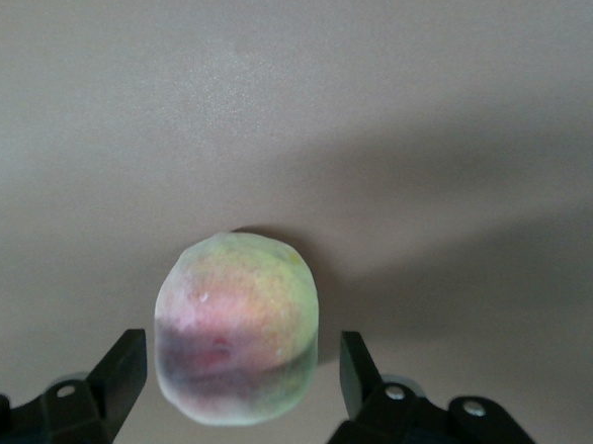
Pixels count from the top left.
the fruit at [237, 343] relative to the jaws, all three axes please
left 0.002 m, up 0.011 m and back 0.020 m
